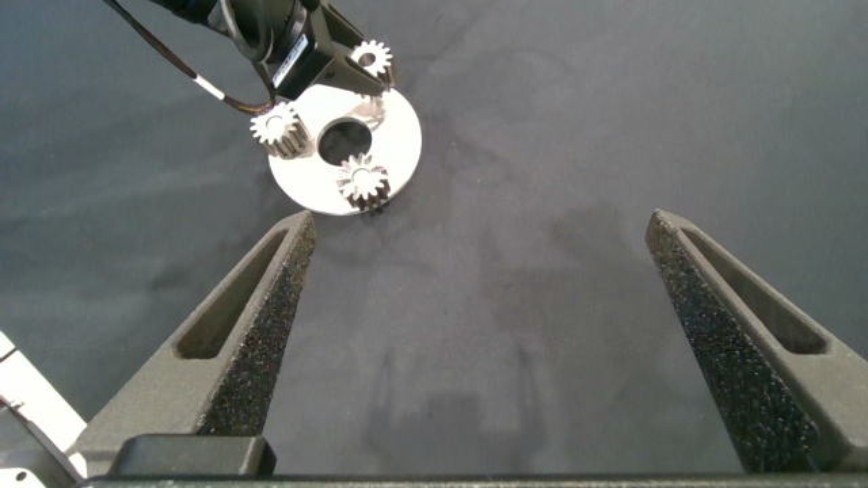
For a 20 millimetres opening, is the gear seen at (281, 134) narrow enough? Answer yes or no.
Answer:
No.
